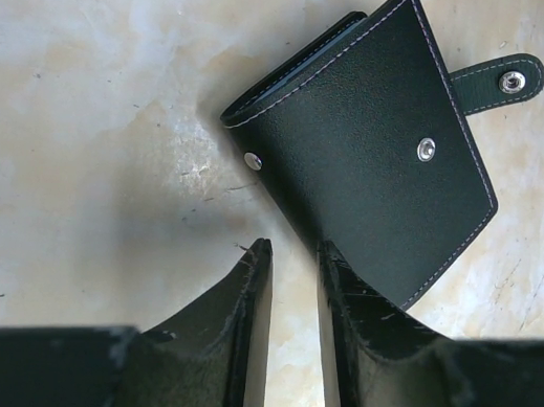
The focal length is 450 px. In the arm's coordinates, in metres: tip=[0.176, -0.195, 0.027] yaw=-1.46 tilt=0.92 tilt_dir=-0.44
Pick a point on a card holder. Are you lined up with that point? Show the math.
Card holder: pixel (349, 131)
Spot straight below the gripper: (266, 240)
Error right in the image ≈ 0.016 m
Error up in the image ≈ 0.038 m
Image right, in the arm's axes = (cos(yaw), sin(yaw)) = (cos(-1.46), sin(-1.46)) = (0.111, -0.994)
Image up, in the arm's axes = (-sin(yaw), cos(yaw)) = (0.994, 0.111)
Move = error right × image right + error up × image up = 0.016 × (0.111, -0.994) + 0.038 × (0.994, 0.111) = (0.040, -0.012) m
Target = tip + move = (0.176, -0.195) + (0.040, -0.012) = (0.216, -0.207) m
Length of the move = √(0.040² + (-0.012)²) = 0.042 m
Lined up (within 0.02 m)? 0.042 ≥ 0.02, so no
